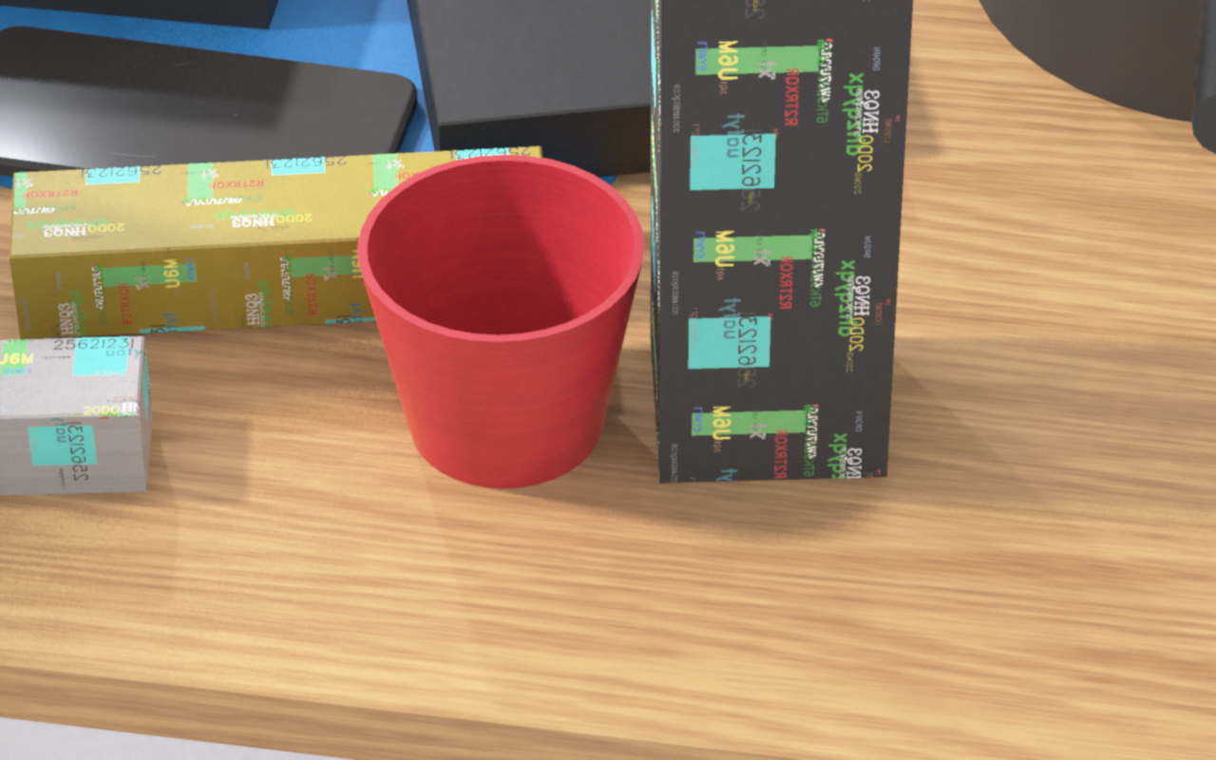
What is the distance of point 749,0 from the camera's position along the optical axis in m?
1.207

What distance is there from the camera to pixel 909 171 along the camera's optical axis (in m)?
1.455

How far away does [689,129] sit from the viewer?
4.066 ft

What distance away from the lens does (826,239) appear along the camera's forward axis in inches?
50.02

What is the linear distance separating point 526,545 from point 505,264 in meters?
0.101

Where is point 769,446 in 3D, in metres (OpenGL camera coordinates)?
(0.052, -0.022, -1.329)

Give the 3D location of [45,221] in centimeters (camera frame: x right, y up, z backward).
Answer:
(-18.7, 5.3, -137.7)

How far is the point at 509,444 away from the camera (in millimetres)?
1319

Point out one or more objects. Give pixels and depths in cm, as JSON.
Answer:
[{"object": "cup", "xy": [503, 279], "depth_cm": 136.5}]

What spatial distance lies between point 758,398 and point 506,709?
13.2 centimetres

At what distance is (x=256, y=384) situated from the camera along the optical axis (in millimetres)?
1376

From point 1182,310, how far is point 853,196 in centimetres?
18.8

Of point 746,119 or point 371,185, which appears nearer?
point 746,119

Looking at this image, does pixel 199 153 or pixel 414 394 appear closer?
pixel 414 394

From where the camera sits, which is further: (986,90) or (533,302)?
(986,90)

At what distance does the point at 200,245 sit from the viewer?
4.489 feet

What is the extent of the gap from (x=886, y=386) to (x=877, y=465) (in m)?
0.035

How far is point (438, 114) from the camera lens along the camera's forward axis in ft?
4.686
